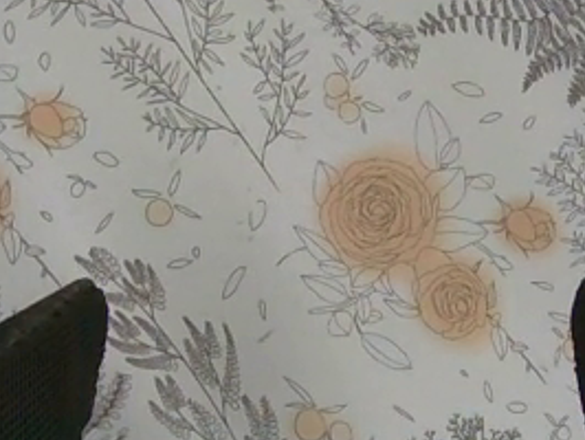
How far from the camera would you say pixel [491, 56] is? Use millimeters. 318 mm
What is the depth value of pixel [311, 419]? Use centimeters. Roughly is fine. 30 cm
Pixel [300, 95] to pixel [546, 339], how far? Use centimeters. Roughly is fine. 13 cm
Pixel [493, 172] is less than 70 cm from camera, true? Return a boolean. true
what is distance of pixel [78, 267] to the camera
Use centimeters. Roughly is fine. 29 cm
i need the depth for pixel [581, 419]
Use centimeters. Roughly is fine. 31 cm
